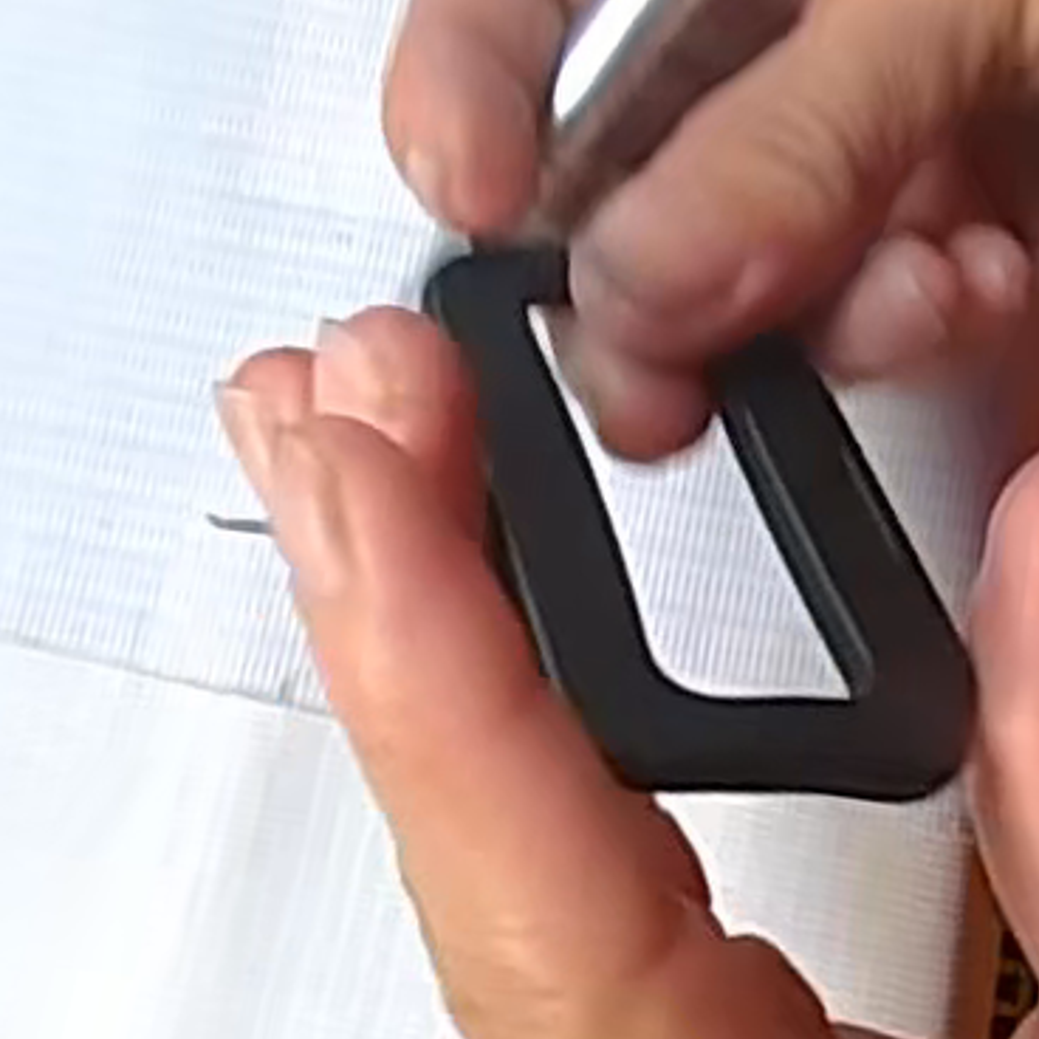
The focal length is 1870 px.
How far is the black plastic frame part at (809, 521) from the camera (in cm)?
15.8
